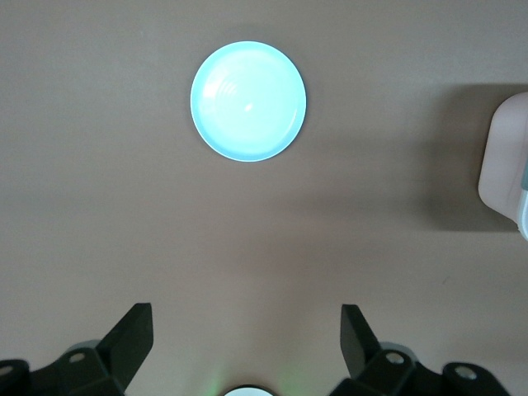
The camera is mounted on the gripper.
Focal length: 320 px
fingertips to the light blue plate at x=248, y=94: 16.8in
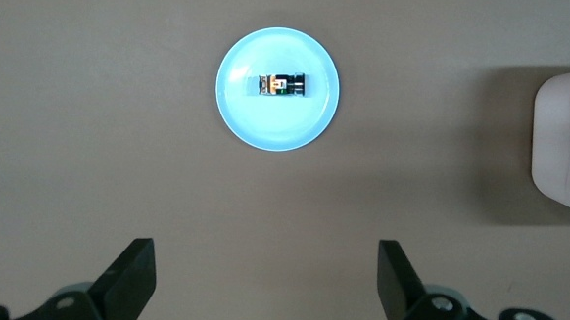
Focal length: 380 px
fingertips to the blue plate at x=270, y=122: 16.8in
